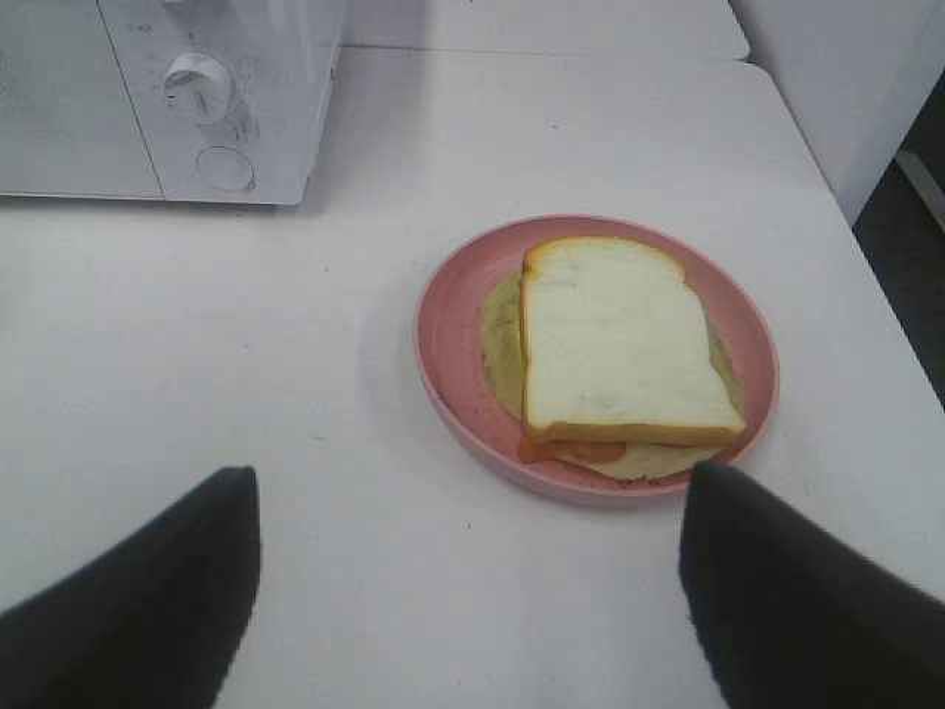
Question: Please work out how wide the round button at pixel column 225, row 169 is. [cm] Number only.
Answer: 4

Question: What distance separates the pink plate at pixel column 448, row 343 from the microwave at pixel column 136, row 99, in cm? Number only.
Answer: 24

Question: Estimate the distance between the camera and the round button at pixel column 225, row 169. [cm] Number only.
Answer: 49

